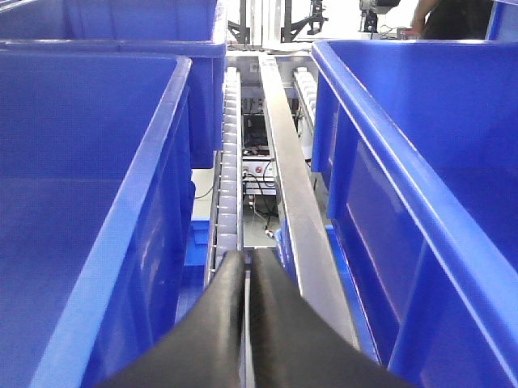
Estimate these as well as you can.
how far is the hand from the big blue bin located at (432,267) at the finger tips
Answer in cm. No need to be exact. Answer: 12 cm
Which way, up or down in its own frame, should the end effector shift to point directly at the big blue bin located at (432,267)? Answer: down
